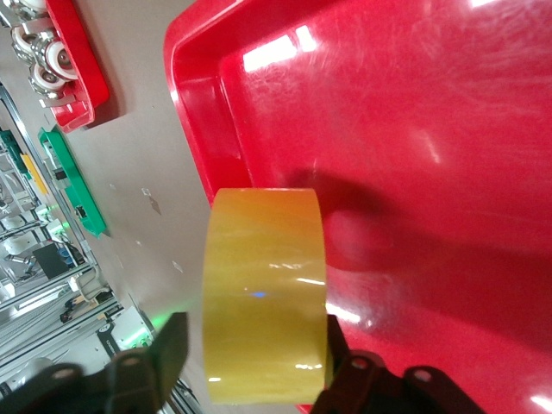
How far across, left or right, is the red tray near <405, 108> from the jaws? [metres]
I'd say 0.065 metres right.
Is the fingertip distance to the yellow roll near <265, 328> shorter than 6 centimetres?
Yes
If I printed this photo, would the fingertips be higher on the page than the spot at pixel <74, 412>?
Yes.
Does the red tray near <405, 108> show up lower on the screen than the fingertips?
No.
